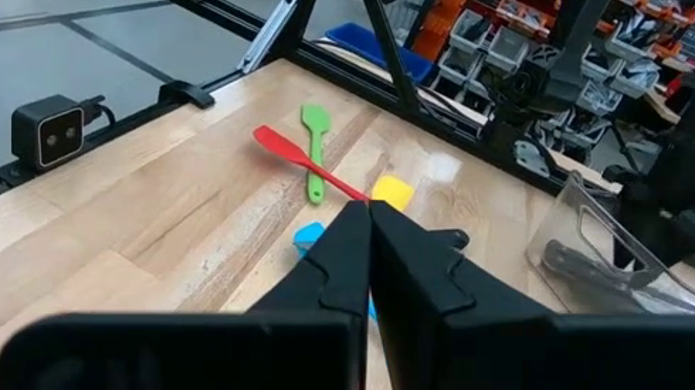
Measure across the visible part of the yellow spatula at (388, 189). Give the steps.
Real size ≈ 3.9 cm
Edges: (376, 184), (409, 200)
Apparent size = sqrt((409 - 376)^2 + (200 - 184)^2) = 37 px
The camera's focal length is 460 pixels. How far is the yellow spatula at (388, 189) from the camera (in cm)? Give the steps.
Depth = focal length * real size / apparent size = 460 * 3.9 / 37 = 48.5 cm
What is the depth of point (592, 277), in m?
0.47
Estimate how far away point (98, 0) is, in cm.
259.6
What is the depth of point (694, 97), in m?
0.43
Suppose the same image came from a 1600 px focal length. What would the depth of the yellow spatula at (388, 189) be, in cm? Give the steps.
Depth = focal length * real size / apparent size = 1600 * 3.9 / 37 = 168.6 cm
